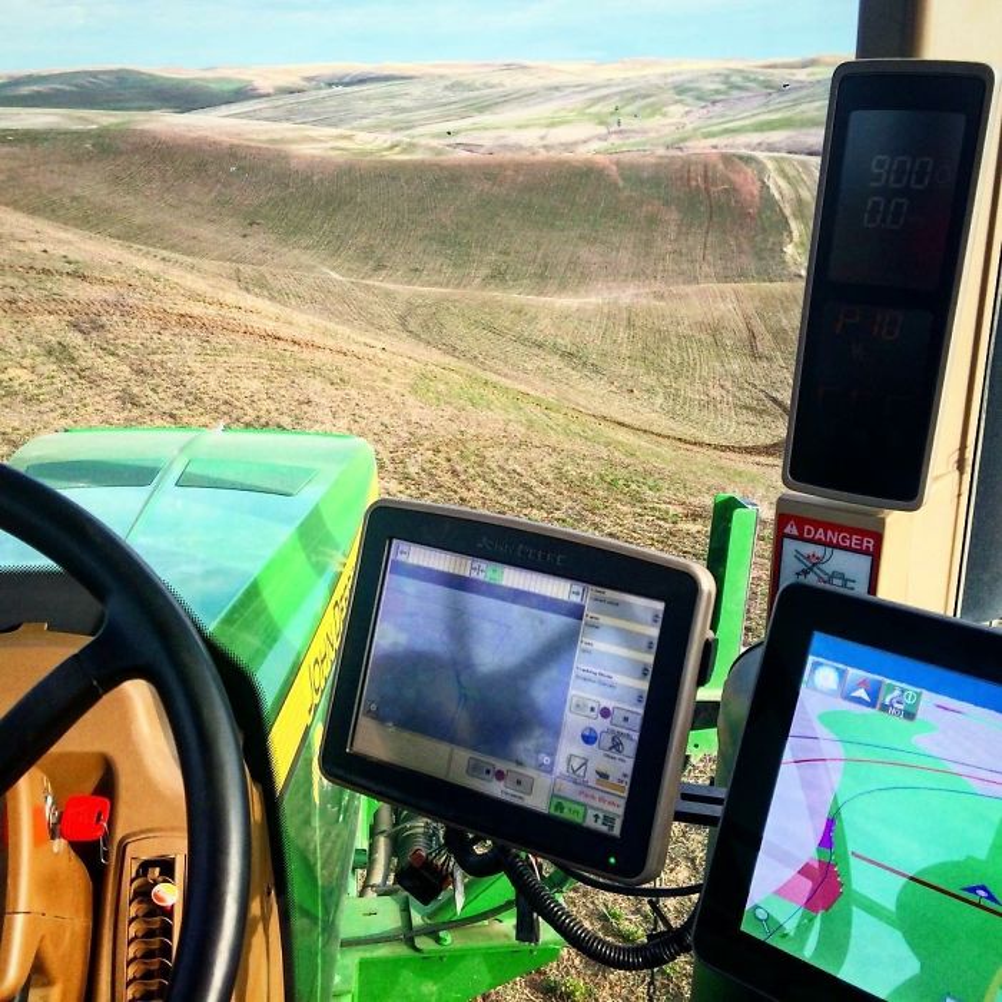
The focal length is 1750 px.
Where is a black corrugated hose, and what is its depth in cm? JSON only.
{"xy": [589, 938], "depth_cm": 141.6}
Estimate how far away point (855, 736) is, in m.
1.141
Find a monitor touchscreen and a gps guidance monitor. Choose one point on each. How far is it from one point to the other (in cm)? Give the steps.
Monitor touchscreen: pixel (508, 683), depth ~ 124.7 cm
Gps guidance monitor: pixel (518, 684), depth ~ 124.4 cm
Offset in the image plane ~ 0.7 cm
Depth offset = 124.7 - 124.4 = 0.3 cm
Distance = sqrt(offset in the image plane**2 + depth offset**2) = sqrt(0.7**2 + 0.3**2) = 0.8 cm
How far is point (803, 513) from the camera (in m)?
1.598
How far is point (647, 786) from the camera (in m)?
1.195
